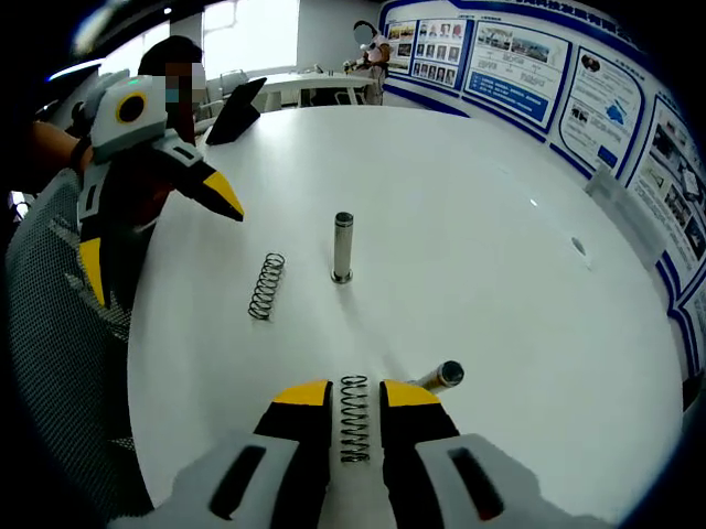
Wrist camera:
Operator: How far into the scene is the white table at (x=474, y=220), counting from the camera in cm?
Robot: 24.7 cm
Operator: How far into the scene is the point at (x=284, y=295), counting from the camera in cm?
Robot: 16.6 cm
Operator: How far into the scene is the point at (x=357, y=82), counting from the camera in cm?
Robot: 154.9 cm
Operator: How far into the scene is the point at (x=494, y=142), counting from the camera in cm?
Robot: 53.5 cm
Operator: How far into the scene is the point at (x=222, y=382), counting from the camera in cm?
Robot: 12.0 cm
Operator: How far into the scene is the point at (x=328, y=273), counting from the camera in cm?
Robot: 18.1 cm
